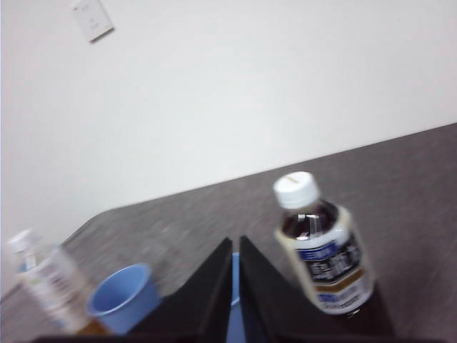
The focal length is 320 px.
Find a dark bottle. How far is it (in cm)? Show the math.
Pixel: (325, 251)
Edge pixels: (286, 174), (357, 311)
Span in the image = √((357 - 286)² + (311 - 174)²) = 154 px
Actual span ≈ 12.4 cm
Depth = focal length · actual span / span in the image = 320 · 12.4 / 154 = 25.8 cm
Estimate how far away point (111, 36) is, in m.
0.799
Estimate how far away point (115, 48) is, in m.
0.809
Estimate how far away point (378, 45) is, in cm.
63.3
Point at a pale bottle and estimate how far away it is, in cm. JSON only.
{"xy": [46, 286], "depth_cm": 42.7}
